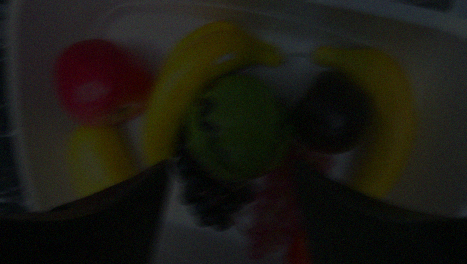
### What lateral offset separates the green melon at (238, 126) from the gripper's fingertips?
Measured left/right from the fingertips, the green melon at (238, 126) sits 0.5 cm right.

